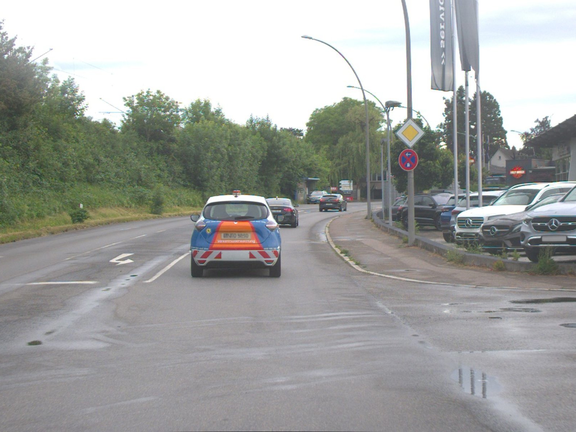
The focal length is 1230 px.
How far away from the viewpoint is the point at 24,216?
48.8m

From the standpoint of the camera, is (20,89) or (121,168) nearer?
(20,89)

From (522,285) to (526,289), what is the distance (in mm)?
822

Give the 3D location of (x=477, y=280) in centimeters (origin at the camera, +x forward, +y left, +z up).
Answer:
(2276, -349, -119)

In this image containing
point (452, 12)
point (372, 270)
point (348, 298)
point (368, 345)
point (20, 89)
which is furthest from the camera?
point (20, 89)

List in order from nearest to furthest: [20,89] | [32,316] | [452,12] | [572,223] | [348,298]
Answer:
1. [32,316]
2. [348,298]
3. [572,223]
4. [452,12]
5. [20,89]

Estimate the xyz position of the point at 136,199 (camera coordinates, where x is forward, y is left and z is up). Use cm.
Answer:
(7417, 913, 98)

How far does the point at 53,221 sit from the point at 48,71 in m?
9.85

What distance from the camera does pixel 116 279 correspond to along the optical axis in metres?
23.7

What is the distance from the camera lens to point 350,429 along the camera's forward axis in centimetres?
839

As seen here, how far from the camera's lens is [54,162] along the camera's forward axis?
195 feet

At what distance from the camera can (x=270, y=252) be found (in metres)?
22.3

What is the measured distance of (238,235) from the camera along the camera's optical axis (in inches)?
877

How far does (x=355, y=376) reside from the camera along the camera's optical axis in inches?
432

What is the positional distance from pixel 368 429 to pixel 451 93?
30.0 m

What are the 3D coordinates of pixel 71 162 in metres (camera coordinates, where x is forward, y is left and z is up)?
(63.68, 11.22, 2.73)

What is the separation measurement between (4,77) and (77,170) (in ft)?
25.4

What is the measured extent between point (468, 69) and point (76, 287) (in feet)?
65.3

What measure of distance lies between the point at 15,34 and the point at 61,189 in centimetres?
772

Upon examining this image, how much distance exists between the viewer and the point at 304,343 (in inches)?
532

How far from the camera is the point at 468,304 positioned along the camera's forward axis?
18.1 m

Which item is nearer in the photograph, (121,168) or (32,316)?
(32,316)
